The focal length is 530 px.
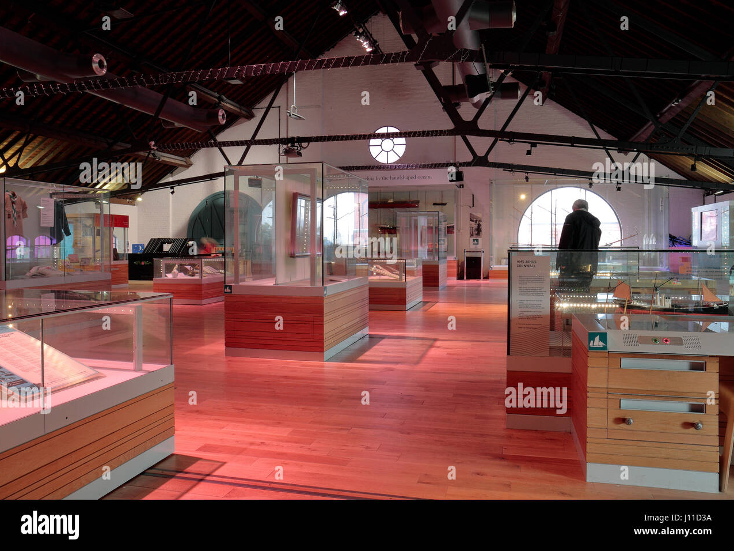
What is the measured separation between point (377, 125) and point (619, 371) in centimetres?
1779

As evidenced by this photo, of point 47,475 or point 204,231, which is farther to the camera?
point 204,231

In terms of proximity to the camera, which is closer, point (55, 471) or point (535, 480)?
point (55, 471)

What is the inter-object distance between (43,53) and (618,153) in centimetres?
1662

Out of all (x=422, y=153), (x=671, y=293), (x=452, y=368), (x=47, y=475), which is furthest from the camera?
(x=422, y=153)

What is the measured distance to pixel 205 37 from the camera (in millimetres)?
13571

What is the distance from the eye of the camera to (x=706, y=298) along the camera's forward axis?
3402 millimetres

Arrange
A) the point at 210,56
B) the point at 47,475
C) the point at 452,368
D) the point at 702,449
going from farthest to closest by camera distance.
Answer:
the point at 210,56 → the point at 452,368 → the point at 702,449 → the point at 47,475

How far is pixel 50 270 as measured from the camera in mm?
7094

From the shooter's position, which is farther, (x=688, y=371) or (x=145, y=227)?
(x=145, y=227)

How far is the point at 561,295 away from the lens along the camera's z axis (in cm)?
360

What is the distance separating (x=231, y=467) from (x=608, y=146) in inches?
386

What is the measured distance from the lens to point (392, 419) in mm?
3864

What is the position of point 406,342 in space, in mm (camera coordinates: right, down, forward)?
(531, 889, 7087)

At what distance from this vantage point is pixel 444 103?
35.4ft

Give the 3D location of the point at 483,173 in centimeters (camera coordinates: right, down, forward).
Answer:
(427, -375, 1948)

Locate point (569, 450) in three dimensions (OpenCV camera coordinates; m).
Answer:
(1.23, 1.07, 3.24)

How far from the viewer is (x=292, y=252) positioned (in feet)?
20.9

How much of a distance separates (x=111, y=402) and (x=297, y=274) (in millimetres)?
3744

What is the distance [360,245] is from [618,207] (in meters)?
14.4

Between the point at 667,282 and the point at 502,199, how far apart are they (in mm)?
16608

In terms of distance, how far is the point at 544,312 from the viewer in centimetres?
359

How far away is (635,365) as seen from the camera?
2.75 m
